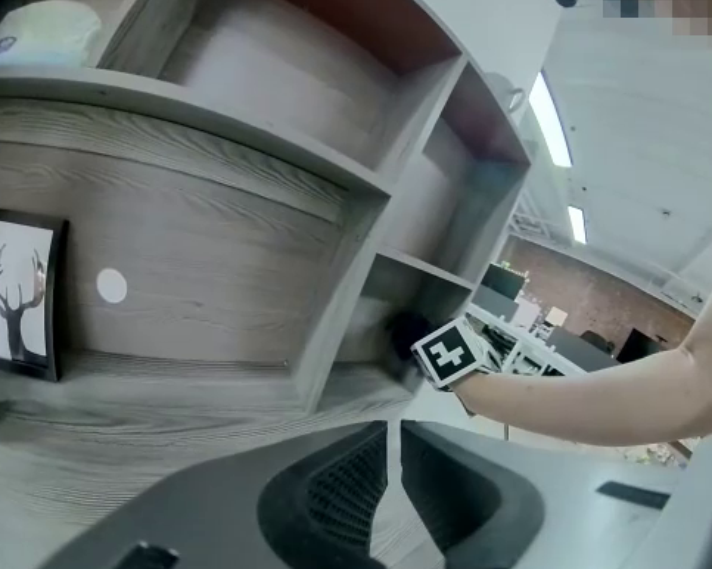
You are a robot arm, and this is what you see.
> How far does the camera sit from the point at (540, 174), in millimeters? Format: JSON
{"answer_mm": 2275}
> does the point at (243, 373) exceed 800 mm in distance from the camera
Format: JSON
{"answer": false}
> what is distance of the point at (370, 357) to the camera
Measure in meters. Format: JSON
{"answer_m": 0.536}
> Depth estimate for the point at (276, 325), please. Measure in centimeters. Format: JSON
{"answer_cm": 38.6}
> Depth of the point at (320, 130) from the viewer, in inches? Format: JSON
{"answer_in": 11.6}
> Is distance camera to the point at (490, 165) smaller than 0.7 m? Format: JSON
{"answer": true}
